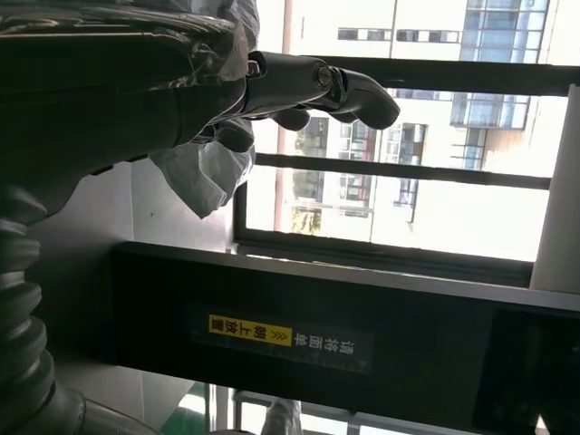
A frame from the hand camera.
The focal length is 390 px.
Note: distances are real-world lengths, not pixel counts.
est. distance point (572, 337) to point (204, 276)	36.1 cm
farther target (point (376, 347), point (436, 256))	point (436, 256)
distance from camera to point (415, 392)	38.9 cm
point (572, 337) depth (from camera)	34.7 cm
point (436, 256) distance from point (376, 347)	219.7 cm
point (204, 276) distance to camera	42.4 cm
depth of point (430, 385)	38.4 cm
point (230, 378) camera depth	44.2 cm
